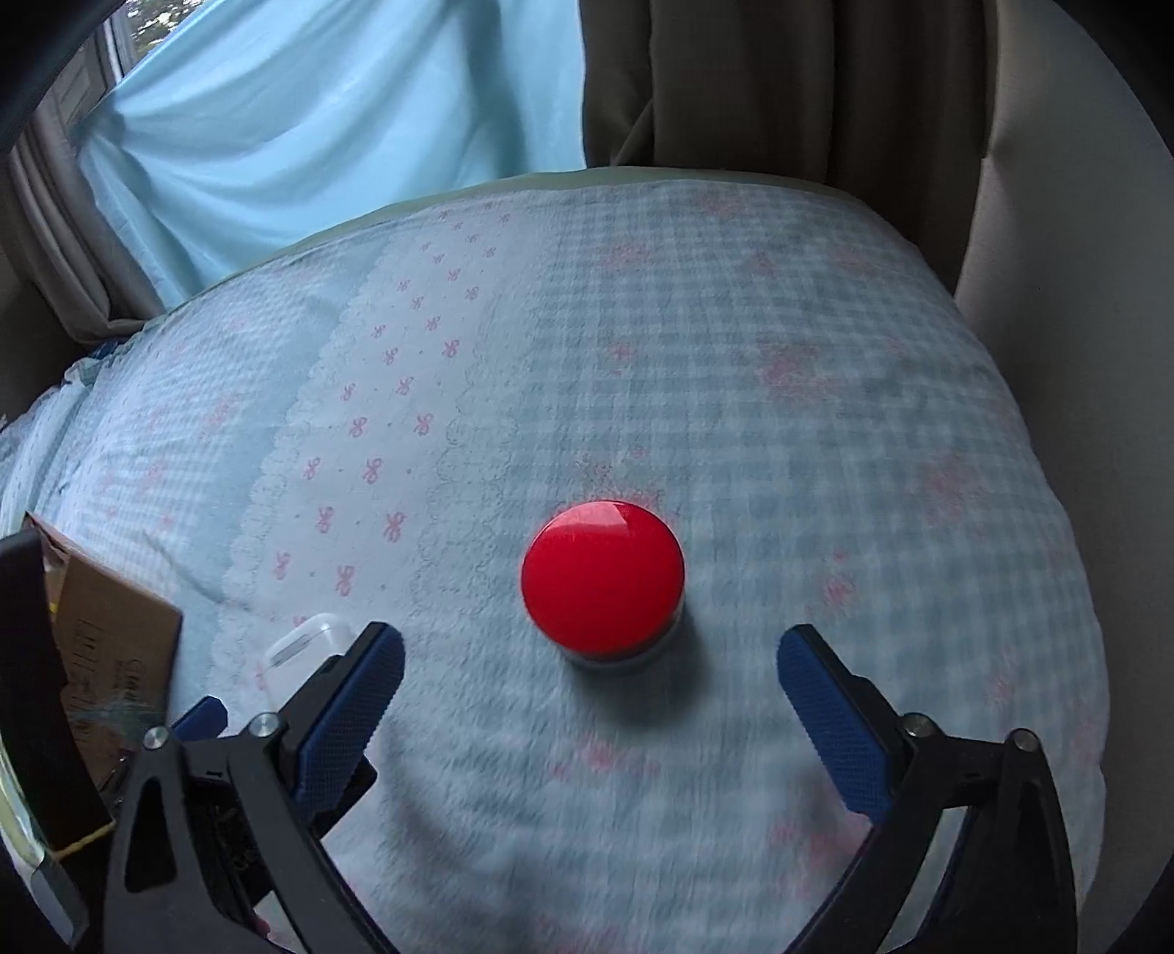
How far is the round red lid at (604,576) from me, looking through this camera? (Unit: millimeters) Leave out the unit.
142
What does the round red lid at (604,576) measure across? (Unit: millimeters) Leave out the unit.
53
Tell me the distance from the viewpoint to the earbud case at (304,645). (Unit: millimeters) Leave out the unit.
166
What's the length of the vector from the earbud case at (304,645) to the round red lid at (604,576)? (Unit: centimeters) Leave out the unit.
14.1
